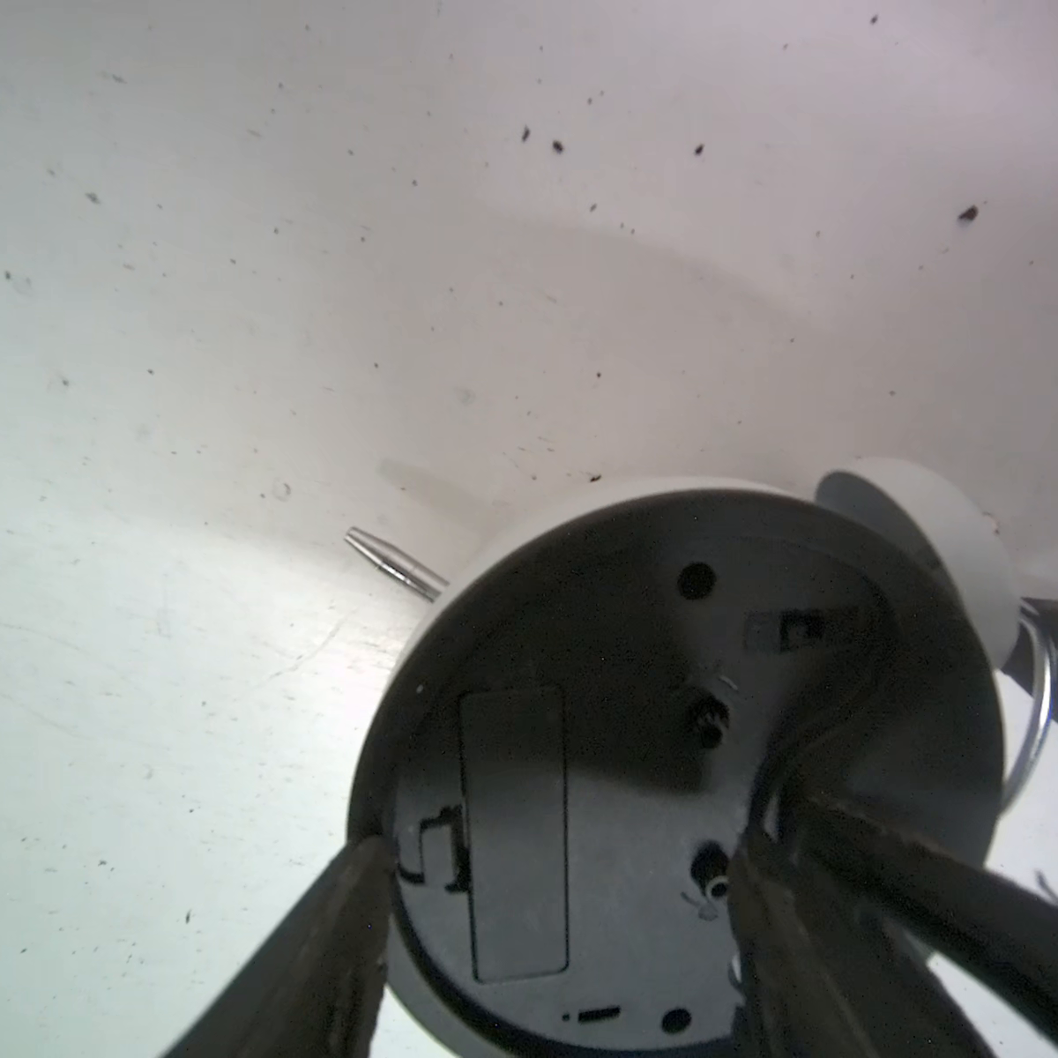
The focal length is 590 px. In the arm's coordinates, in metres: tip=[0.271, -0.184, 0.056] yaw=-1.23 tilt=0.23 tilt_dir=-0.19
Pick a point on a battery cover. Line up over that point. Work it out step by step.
Battery cover: pixel (515, 825)
Where the gripper would land: (558, 840)
Gap right in the picture ≈ -0.008 m
Gap up in the picture ≈ 0.003 m
Picture right, in the arm's axes = (cos(yaw), sin(yaw)) = (cos(-1.23), sin(-1.23)) = (0.334, -0.942)
Picture up, in the arm's axes = (-sin(yaw), cos(yaw)) = (0.942, 0.334)
Move = gap right × picture right + gap up × picture up = -0.008 × (0.334, -0.942) + 0.003 × (0.942, 0.334) = (0.000, 0.009) m
Target = tip + move = (0.271, -0.184) + (0.000, 0.009) = (0.271, -0.175) m
Distance to move = √(0.000² + 0.009²) = 0.009 m
Lined up to begin with (within 0.02 m)? 0.009 < 0.02, so yes
